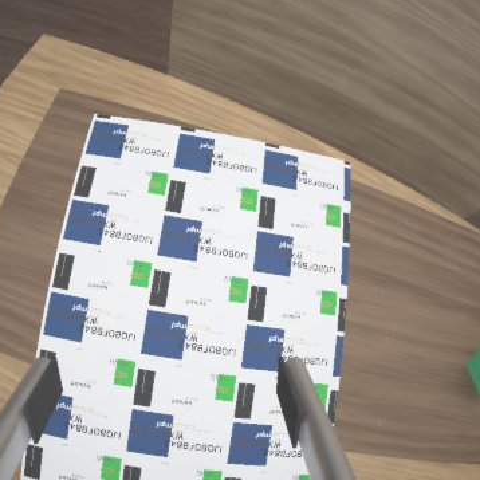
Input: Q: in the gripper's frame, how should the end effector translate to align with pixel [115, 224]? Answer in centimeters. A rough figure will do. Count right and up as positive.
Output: -5, 1
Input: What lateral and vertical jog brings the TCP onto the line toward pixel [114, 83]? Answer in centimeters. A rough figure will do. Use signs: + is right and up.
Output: -6, 12
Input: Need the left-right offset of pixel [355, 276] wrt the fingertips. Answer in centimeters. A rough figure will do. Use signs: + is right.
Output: 13
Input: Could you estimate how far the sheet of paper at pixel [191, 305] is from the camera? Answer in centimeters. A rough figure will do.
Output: 27
